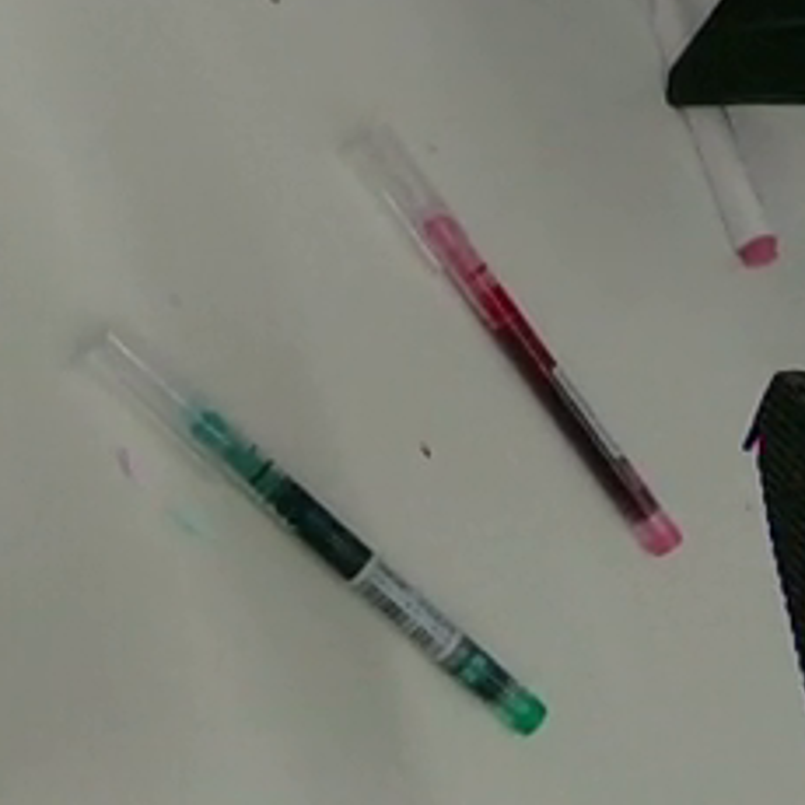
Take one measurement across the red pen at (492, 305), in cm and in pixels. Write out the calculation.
Actual span ≈ 14.2 cm
Opposite edges: (365, 137), (675, 548)
Span in pixels = √((675 - 365)² + (548 - 137)²) = 515 px
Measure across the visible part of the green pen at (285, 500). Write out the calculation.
Actual span ≈ 14.3 cm
Opposite edges: (99, 340), (542, 722)
Span in pixels = √((542 - 99)² + (722 - 340)²) = 585 px
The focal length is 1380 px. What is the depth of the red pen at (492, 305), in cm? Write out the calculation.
Distance from the camera = focal length × actual span / span in pixels = 1380 × 14.2 / 515 = 38.1 cm
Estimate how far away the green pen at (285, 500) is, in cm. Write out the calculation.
Distance from the camera = focal length × actual span / span in pixels = 1380 × 14.3 / 585 = 33.7 cm
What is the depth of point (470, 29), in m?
0.426
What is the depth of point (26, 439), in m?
0.314
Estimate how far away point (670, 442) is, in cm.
39.6
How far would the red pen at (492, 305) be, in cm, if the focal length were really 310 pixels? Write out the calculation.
Distance from the camera = focal length × actual span / span in pixels = 310 × 14.2 / 515 = 8.5 cm
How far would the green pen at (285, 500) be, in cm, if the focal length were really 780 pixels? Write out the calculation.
Distance from the camera = focal length × actual span / span in pixels = 780 × 14.3 / 585 = 19.1 cm
